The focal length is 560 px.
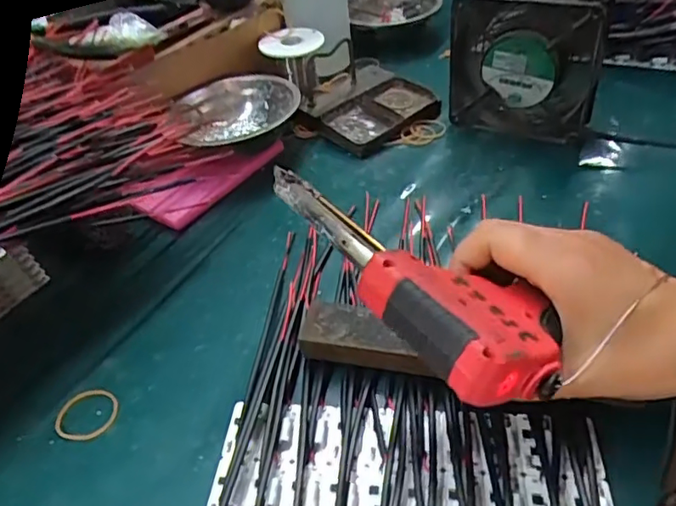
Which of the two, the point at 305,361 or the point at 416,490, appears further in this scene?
the point at 305,361

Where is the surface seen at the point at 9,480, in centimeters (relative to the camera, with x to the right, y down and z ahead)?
(-18.1, 12.6, 30.9)

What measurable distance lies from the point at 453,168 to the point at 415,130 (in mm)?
68

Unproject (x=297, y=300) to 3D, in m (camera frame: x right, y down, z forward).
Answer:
(-0.027, 0.032, 0.375)

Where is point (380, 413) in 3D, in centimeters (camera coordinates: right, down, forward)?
(2.4, 9.1, 31.7)

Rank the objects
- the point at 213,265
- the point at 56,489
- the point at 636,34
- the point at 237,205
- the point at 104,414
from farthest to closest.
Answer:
the point at 636,34, the point at 237,205, the point at 213,265, the point at 104,414, the point at 56,489

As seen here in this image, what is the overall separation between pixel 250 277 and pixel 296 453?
0.498 ft

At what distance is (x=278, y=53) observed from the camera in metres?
0.560

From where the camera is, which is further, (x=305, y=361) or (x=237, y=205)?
(x=237, y=205)

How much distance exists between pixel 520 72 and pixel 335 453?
1.146 ft

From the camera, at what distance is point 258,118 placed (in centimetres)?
56.3

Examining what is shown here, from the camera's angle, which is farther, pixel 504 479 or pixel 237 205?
pixel 237 205

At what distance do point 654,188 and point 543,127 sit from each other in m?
0.105

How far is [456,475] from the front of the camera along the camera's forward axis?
284 mm

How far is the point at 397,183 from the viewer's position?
0.483 meters

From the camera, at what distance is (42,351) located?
1.279 feet

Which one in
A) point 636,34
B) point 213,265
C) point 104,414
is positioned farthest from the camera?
point 636,34

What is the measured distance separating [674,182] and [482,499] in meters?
0.316

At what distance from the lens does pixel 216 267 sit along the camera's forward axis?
43.0 cm

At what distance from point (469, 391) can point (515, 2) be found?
34.9 cm

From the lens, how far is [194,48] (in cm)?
54.1

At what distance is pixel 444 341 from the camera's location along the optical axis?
23.7 cm

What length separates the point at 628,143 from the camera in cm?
46.5
